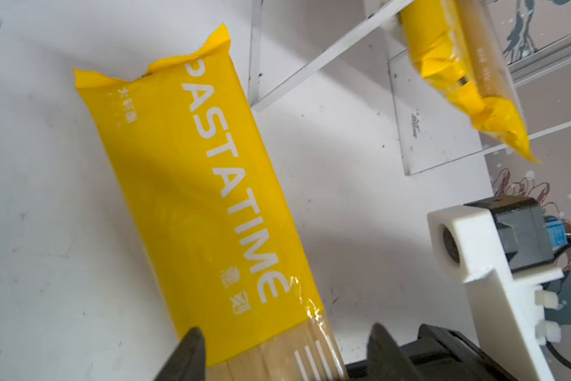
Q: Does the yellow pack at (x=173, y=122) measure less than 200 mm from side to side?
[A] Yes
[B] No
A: A
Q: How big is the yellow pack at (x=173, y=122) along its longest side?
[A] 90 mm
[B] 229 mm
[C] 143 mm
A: C
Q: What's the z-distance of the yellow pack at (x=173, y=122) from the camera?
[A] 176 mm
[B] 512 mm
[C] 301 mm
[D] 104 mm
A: A
